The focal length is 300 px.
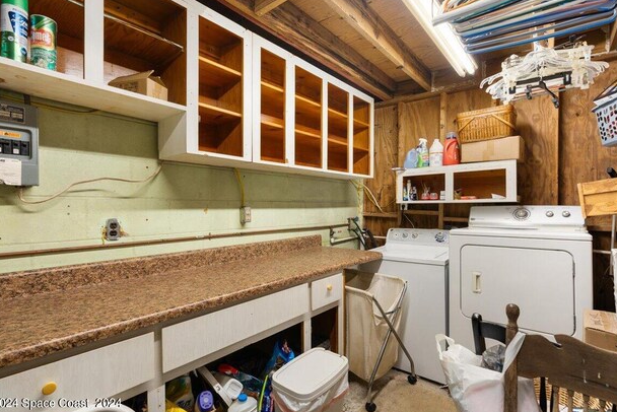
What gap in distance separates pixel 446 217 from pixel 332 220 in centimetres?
109

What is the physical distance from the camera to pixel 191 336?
119 cm

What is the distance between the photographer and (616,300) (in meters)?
1.32

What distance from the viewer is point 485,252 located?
2.04 m

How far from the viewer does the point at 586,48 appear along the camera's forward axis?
136 cm

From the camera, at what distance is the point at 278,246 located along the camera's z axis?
2.33 metres

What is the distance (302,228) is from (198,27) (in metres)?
1.67

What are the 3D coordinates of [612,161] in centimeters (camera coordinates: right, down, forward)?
(228, -33, 226)

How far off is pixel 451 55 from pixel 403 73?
3.60ft

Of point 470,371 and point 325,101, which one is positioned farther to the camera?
point 325,101

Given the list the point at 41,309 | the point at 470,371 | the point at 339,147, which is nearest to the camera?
the point at 470,371

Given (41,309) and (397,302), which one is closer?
(41,309)

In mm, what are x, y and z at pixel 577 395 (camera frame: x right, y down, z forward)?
(1007, 707, 1127)

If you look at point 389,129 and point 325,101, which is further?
point 389,129

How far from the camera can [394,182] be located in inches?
130

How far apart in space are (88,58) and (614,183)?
2434 mm

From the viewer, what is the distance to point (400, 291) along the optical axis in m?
2.19

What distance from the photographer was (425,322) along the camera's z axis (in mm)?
2233

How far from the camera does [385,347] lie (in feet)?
6.75

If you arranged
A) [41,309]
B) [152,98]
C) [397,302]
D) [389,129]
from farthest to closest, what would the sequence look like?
1. [389,129]
2. [397,302]
3. [152,98]
4. [41,309]

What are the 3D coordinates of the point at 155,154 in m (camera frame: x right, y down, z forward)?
(-0.87, -0.29, 1.69)

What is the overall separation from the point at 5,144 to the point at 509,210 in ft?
9.71

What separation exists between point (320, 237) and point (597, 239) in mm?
2140
